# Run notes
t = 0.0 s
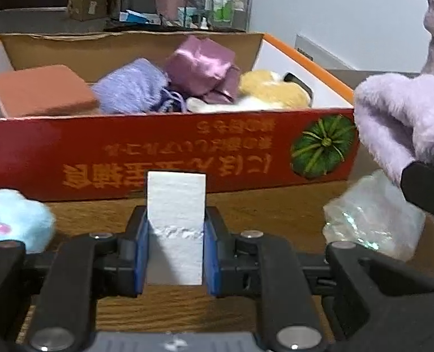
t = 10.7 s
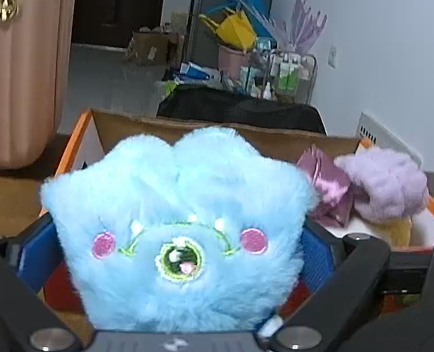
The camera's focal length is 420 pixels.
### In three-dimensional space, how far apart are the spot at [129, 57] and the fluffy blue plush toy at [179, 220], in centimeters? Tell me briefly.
Estimated: 413cm.

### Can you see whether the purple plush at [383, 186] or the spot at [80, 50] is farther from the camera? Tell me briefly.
The spot at [80, 50], I'd say.

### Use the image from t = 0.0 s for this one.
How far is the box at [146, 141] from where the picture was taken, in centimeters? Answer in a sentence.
I'd estimate 28cm.

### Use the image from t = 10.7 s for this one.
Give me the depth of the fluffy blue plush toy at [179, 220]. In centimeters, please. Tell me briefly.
Looks like 12cm.

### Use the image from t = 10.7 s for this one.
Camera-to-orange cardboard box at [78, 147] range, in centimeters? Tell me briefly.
About 35cm.

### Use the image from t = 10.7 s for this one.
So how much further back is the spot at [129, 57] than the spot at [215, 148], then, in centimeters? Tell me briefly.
About 385cm.

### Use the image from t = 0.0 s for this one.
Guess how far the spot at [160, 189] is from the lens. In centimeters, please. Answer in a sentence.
Its depth is about 14cm.

